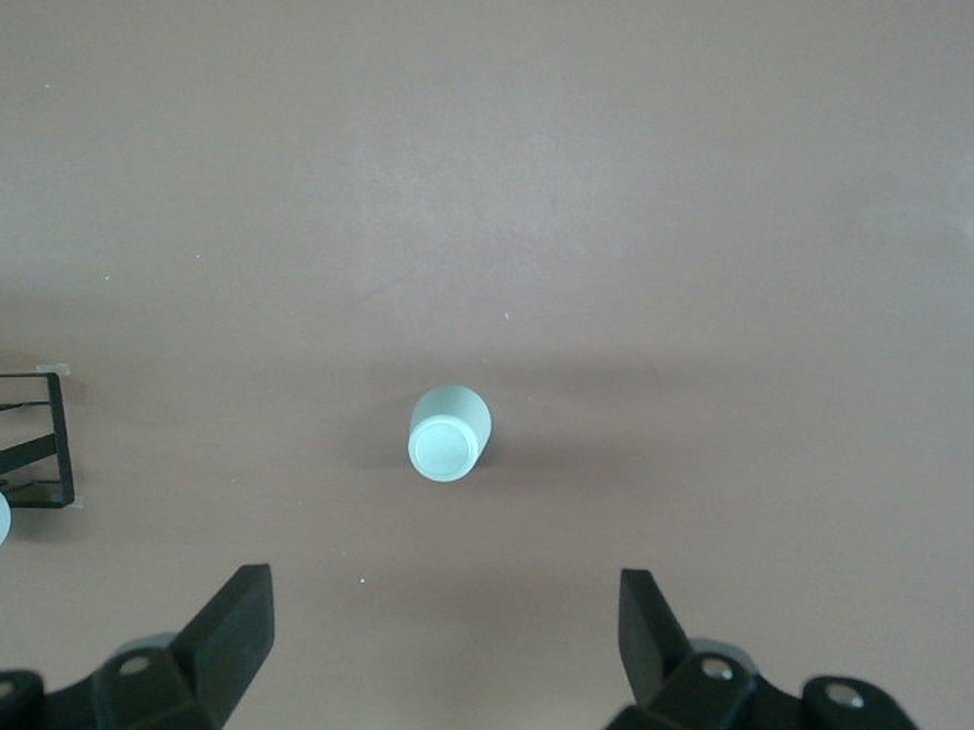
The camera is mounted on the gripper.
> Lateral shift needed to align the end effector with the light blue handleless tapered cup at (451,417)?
1.8cm to the left
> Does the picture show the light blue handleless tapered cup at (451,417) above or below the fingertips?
above
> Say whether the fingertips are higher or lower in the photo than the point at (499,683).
higher
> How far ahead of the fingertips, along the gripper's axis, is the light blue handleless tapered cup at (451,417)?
30.4cm
